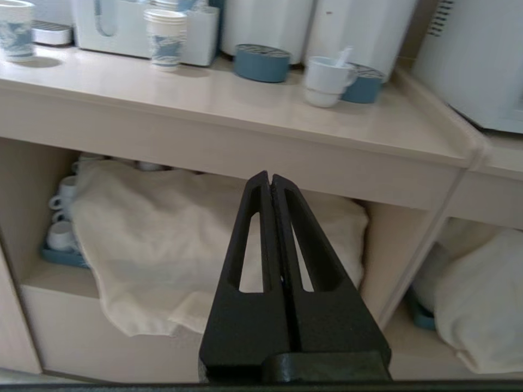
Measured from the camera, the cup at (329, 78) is 61cm away.
